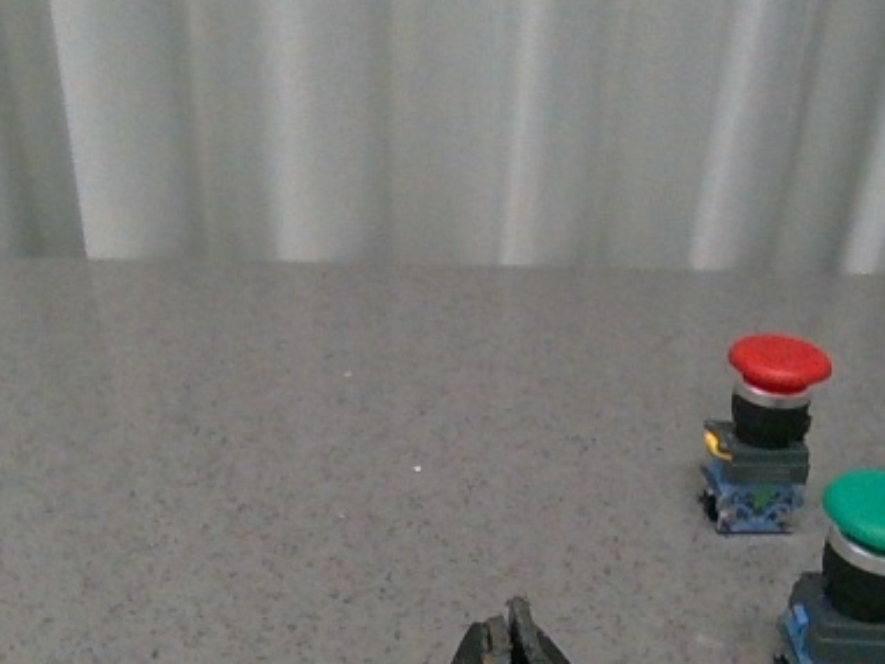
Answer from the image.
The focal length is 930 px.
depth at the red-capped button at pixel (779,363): 34.6 centimetres
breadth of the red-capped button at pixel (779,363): 3.6 centimetres
